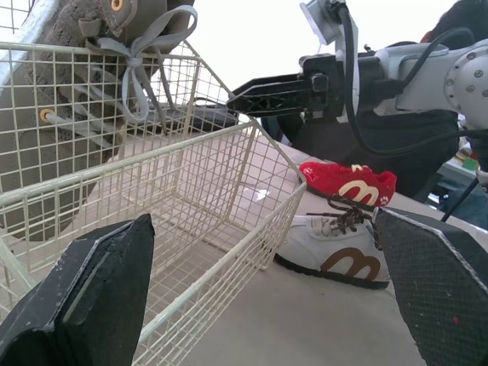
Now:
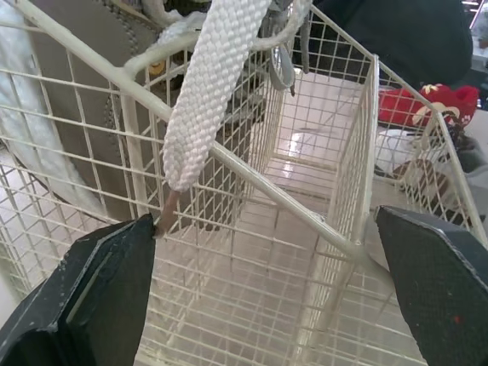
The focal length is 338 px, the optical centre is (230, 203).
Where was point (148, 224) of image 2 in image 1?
on the gripper
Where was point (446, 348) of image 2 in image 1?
on the gripper
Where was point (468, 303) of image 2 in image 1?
on the gripper
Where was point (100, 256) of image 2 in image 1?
on the gripper
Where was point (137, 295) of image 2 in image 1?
on the gripper
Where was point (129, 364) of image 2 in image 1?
on the gripper
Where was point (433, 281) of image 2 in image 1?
on the gripper
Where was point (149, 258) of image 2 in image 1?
on the gripper
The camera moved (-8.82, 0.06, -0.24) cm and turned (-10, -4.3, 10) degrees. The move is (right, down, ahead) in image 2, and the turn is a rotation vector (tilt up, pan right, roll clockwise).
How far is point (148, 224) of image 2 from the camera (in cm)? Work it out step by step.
Same point in image 1: it moves with the camera, so can't triangulate
Estimated depth ≈ 9.1 cm
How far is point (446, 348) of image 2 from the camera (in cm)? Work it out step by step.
Same point in image 1: it moves with the camera, so can't triangulate
Estimated depth ≈ 6.7 cm
